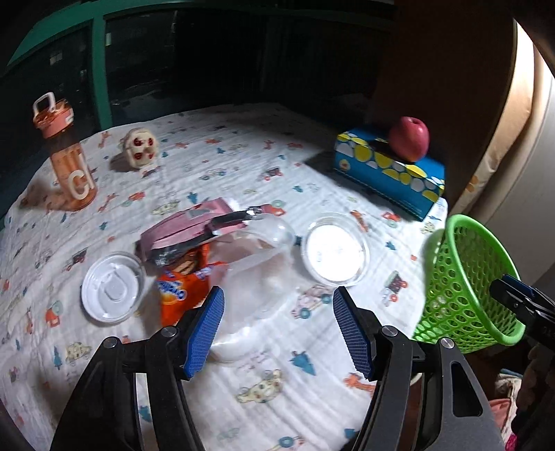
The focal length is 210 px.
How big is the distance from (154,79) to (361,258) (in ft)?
2.244

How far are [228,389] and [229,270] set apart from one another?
11.4 centimetres

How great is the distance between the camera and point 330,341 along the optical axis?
0.197m

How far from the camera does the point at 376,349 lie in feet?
0.233

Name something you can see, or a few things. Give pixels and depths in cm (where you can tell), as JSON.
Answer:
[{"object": "green mesh basket", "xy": [465, 288]}, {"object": "orange snack wrapper", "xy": [184, 284], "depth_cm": 17.0}, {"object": "clear plastic container", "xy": [257, 278]}, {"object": "round clear lid", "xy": [335, 248]}, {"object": "white lid", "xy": [113, 288], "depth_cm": 19.8}, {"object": "small skull toy", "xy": [141, 153], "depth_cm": 34.0}]

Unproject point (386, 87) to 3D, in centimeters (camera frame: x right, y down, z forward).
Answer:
(26.1, -35.5, 36.8)

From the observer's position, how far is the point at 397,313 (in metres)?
0.219

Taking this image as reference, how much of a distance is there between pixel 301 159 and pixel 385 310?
34.8 centimetres

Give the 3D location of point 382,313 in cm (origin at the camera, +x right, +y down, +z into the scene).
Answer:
(12.5, 9.2, 22.0)

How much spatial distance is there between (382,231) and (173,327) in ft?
1.057

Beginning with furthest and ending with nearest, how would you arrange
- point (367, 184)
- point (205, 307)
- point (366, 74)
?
point (366, 74)
point (367, 184)
point (205, 307)

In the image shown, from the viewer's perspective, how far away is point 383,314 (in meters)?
0.219

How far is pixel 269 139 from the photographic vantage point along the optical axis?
0.498m

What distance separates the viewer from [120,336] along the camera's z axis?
16.8 cm

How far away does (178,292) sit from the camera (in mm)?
168

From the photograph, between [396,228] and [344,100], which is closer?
[396,228]

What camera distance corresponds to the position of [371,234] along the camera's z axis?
30.8cm

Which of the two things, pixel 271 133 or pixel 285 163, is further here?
pixel 271 133
